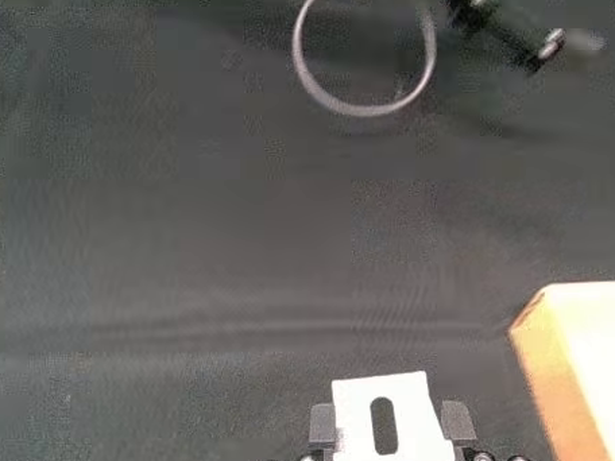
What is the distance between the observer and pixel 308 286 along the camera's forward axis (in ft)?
0.87

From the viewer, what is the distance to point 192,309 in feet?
0.82

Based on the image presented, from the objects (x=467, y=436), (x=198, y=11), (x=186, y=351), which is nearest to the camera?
(x=467, y=436)

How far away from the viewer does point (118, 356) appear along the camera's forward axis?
233 mm

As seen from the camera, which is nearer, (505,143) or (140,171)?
(140,171)

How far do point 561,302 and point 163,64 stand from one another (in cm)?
28.4

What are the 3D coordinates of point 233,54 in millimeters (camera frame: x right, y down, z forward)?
(-50, -122, 376)

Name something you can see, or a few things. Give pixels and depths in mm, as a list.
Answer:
- angle iron (385, 433): 149 mm

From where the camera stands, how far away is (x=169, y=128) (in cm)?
32.3

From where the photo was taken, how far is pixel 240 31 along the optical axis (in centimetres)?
39.4

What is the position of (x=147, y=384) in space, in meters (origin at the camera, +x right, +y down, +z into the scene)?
(-0.067, 0.065, 0.227)

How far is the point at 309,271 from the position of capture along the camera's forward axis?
272 mm

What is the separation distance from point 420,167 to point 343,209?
0.07 meters

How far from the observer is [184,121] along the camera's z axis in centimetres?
32.8

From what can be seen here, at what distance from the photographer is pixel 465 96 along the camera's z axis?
0.38 meters

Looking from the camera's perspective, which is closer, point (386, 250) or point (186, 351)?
point (186, 351)

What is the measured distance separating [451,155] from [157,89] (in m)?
0.19

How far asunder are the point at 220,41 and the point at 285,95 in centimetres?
7.0
